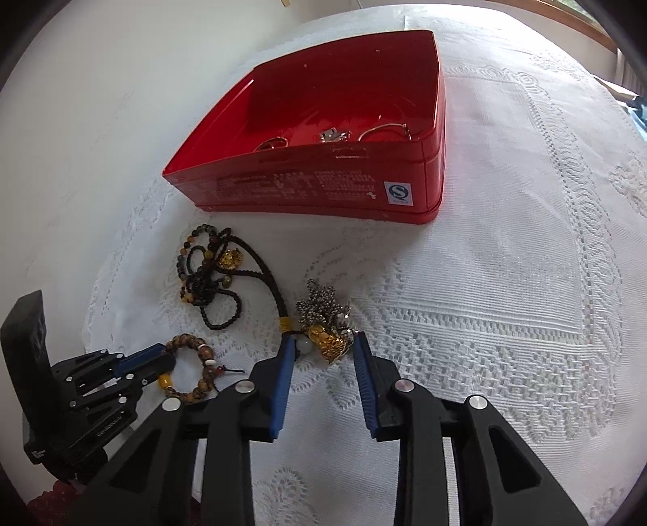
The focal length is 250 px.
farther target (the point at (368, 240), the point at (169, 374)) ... The point at (169, 374).
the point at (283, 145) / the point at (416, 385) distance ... 25cm.
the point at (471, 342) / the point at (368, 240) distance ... 9cm.
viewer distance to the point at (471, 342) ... 11cm.
